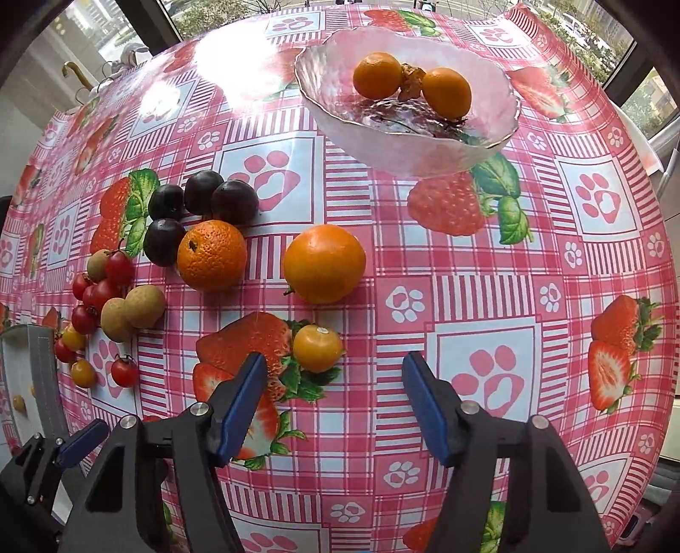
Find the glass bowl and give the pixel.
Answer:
[340,115]

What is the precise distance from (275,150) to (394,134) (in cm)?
9.4

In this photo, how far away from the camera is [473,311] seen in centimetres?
12.6

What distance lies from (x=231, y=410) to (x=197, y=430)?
0.014 meters

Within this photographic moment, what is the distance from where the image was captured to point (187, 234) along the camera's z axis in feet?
0.376

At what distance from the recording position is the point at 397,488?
0.113m

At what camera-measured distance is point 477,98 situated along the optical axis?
0.122 m

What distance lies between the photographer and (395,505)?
0.111 metres

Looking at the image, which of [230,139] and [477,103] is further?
[230,139]

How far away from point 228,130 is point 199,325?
5.53 inches

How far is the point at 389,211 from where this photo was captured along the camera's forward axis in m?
0.138

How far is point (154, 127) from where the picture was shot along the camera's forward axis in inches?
6.66

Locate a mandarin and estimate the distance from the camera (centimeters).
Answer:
(211,254), 11.0 centimeters

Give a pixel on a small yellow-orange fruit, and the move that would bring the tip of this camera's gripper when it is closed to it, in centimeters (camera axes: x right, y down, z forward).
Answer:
[318,347], offset (-0.8, -1.2, -1.9)

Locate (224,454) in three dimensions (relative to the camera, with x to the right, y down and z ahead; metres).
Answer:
(-0.032, 0.048, 0.060)

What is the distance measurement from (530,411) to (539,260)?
0.308 feet

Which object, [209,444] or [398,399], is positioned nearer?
[209,444]

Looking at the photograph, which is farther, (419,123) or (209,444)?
(419,123)

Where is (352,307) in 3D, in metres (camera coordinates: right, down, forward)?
(0.010, 0.009, 0.131)

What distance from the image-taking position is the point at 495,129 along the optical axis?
0.365 ft
